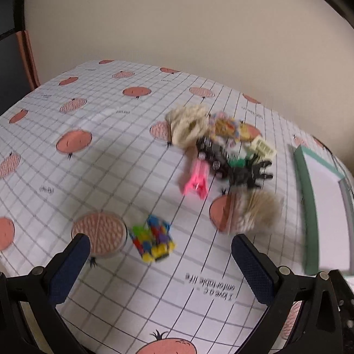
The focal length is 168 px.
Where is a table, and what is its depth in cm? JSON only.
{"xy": [111, 177], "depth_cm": 22.7}
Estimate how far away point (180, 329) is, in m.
0.131
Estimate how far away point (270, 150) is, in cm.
25.7
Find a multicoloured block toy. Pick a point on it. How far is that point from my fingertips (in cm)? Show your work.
Where the fingertips would meet: pixel (159, 230), depth ≈ 13.1 cm
Multicoloured block toy: pixel (153, 239), depth ≈ 18.1 cm
Forward = object depth - fingertip depth = 18.1 - 13.1 = 5.0 cm
Right of the fingertips ≈ -0.6 cm
Down from the fingertips ≈ 2.3 cm
Distance = sqrt(forward^2 + right^2 + down^2) = sqrt(5.0^2 + (-0.6)^2 + 2.3^2) = 5.5 cm
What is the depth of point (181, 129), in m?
0.256
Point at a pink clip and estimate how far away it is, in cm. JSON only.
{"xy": [197, 178], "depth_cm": 21.9}
